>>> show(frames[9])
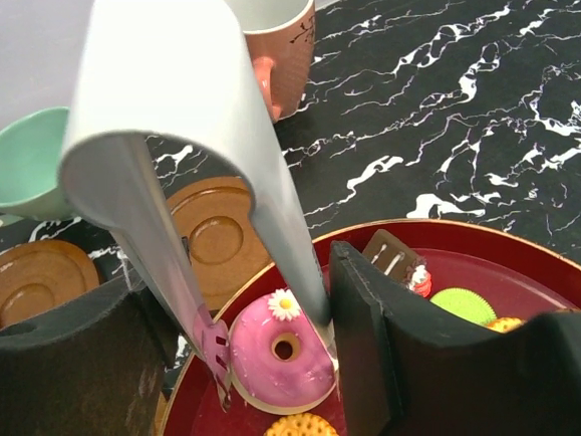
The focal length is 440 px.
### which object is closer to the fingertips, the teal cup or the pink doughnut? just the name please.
the pink doughnut

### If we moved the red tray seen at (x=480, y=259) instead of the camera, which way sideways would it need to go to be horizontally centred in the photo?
left

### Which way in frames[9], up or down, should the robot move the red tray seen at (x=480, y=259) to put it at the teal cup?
up

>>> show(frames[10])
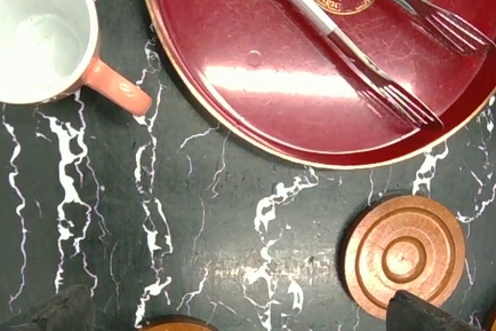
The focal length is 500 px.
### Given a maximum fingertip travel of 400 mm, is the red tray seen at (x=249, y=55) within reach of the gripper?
yes

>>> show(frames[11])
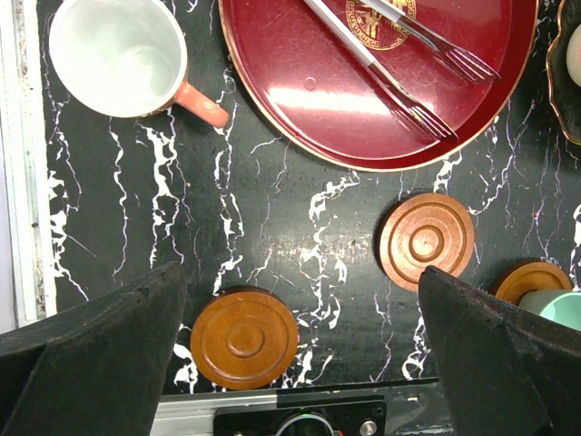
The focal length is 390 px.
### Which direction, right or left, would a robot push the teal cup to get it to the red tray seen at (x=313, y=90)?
left

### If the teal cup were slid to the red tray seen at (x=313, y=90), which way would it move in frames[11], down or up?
up

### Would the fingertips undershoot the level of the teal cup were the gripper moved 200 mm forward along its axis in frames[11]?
no

